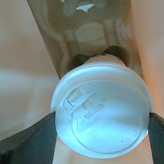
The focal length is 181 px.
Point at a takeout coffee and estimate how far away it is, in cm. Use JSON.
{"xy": [102, 112], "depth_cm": 13.4}
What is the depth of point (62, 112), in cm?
13.4
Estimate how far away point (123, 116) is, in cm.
13.6
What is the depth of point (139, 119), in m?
0.14
